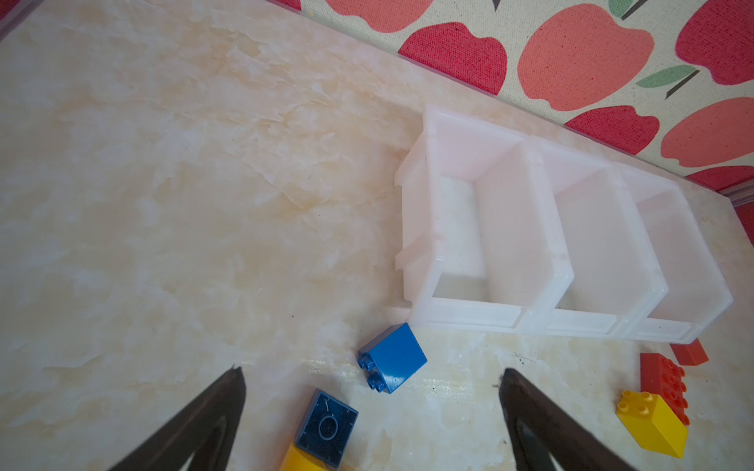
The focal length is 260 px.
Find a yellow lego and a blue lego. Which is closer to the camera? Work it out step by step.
Yellow lego: at (648, 417), depth ≈ 25.9 cm
Blue lego: at (391, 357), depth ≈ 19.9 cm
Compare the depths: 19.9 < 25.9
Closer: blue lego
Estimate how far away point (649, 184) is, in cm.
32.4
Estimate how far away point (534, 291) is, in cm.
23.0
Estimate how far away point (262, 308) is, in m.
0.21
